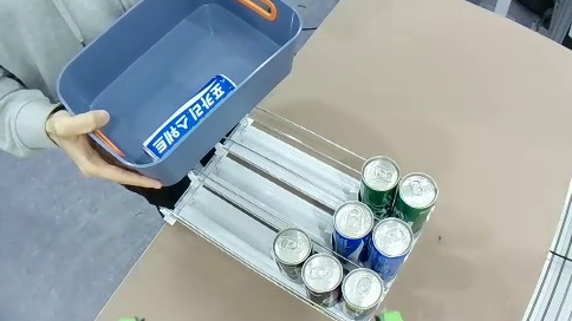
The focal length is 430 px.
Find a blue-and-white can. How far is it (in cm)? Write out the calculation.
Location: (390, 247)
Opposite edges: (371, 239), (406, 257)
Size in pixels = √((406 - 371)² + (257 - 239)²) = 39 px
Real size ≈ 4.9 cm
Depth = focal length · real size / size in pixels = 430 · 4.9 / 39 = 54.0 cm
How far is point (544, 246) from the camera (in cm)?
59.7
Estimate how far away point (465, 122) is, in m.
0.714
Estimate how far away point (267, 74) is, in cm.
52.2
